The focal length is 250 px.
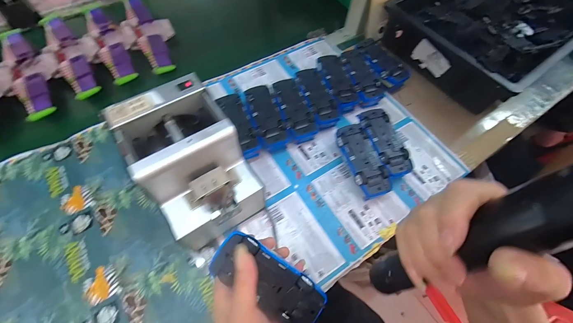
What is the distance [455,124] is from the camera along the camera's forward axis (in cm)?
54.9

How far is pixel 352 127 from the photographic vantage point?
0.440m

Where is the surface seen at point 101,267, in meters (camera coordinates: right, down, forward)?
(-0.259, 0.149, 0.355)

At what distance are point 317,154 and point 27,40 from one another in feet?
2.213

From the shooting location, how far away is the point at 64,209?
0.391 meters

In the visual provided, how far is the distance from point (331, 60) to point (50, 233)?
56.6 cm

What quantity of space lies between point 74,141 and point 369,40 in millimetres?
616

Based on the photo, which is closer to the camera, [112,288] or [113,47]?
[112,288]

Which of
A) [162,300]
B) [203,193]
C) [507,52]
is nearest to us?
[203,193]

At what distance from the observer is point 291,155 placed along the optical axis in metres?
0.455

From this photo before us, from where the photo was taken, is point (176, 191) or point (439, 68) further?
point (439, 68)

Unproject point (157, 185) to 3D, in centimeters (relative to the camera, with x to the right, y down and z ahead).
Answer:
(-16.3, 3.0, 31.8)

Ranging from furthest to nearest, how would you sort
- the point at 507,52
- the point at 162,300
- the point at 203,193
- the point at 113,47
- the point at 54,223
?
the point at 113,47 → the point at 507,52 → the point at 54,223 → the point at 162,300 → the point at 203,193

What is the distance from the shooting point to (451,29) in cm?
51.0

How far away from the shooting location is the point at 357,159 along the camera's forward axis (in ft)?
1.355

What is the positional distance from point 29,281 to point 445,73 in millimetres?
779

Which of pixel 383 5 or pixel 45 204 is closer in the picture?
pixel 45 204

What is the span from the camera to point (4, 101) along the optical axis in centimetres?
47.9

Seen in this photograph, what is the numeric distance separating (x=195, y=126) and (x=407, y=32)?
1.602ft

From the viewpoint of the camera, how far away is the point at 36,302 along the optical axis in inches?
13.18

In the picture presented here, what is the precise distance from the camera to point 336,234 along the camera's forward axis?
39.1cm

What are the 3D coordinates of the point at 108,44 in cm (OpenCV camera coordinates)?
(-38.7, -25.5, 55.3)

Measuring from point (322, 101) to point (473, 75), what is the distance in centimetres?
28.3
